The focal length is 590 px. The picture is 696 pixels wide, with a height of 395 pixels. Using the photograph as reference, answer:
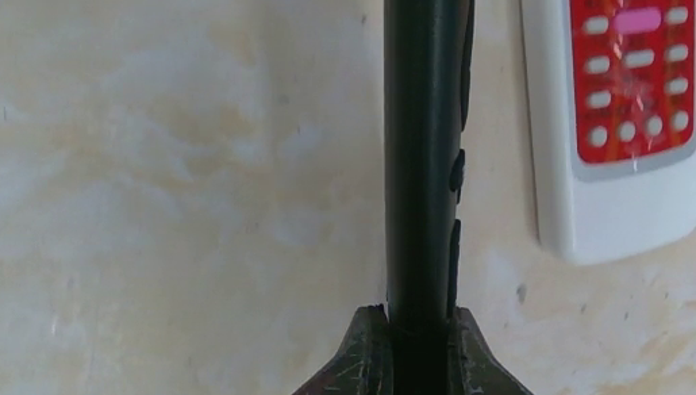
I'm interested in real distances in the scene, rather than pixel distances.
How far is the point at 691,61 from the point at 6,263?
183 mm

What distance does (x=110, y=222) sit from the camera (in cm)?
14.7

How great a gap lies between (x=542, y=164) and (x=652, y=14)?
50 mm

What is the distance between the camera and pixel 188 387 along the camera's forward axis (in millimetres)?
158

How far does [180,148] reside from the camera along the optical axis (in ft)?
0.48

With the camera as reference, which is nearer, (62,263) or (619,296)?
(62,263)

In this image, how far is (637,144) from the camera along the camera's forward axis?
0.520 feet

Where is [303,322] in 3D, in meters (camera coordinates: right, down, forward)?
(-0.012, 0.034, 0.162)

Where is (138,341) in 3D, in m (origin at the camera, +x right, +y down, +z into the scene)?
(-0.052, 0.036, 0.153)

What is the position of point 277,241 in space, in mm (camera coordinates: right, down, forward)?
(-18, 12, 157)

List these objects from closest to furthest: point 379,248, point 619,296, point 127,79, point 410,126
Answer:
point 410,126
point 127,79
point 379,248
point 619,296

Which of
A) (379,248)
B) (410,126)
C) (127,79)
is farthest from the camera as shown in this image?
(379,248)

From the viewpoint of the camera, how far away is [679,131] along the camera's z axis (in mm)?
160

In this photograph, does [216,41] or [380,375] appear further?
[216,41]

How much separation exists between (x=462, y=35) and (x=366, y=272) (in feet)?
0.29

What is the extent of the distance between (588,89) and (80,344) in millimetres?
145

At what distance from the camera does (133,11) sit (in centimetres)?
14.0

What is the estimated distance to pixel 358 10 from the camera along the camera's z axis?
0.15m

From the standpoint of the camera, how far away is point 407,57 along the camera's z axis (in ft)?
0.29

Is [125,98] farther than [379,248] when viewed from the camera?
No

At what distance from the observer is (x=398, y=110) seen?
0.09 m

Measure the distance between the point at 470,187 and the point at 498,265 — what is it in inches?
1.06

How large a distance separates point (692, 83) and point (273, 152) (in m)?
0.12
